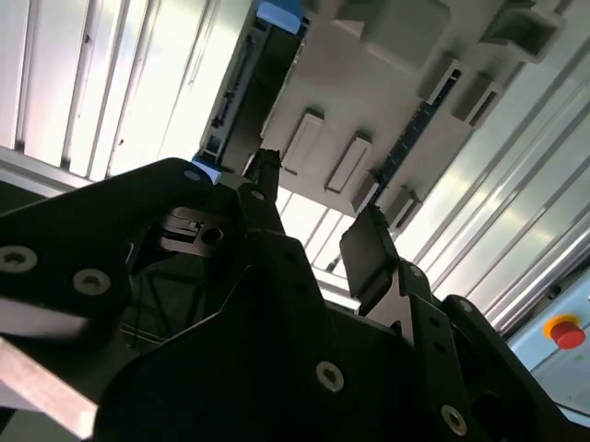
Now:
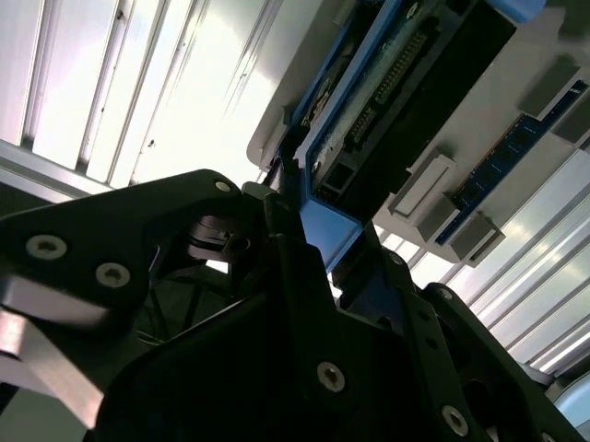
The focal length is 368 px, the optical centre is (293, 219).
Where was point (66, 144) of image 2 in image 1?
[51, 145]
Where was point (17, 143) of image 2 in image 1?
[11, 147]
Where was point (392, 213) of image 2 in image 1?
[325, 190]
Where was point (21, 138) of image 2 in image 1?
[14, 143]
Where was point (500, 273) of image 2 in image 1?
[433, 241]
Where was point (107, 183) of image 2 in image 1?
[87, 177]
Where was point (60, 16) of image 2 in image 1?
[39, 42]
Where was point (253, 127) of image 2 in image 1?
[202, 124]
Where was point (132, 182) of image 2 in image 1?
[107, 175]
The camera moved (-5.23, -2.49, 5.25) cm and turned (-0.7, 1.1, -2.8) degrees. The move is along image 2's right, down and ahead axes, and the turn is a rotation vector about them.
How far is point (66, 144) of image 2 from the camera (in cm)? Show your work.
Match in image 1: (51, 145)
Lens distortion: small
Without the rotation = (51, 145) rotated by (0.7, -1.1, 2.8) degrees = (44, 127)
Parallax in x = 44 - 66 = -22 px
Pixels from centre = 44 - 293 = -249 px
Depth = (focal length * move right - pixels from centre * move ahead) / parallax = (368 * (-5.23) - (-249) * 5.25) / (-22) = (-1924.64 - (-1307.25)) / (-22) = -617.39 / (-22) = 28.1 cm
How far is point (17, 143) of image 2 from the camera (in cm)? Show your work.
Match in image 1: (11, 147)
Lens distortion: small
Without the rotation = (11, 147) rotated by (0.7, -1.1, 2.8) degrees = (3, 127)
Parallax in y = 127 - 143 = -16 px
Pixels from centre = 127 - 219 = -92 px
Depth = (focal length * move down - pixels from centre * move ahead) / parallax = (368 * (-2.49) - (-92) * 5.25) / (-16) = (-916.32 - (-483)) / (-16) = -433.32 / (-16) = 27.1 cm
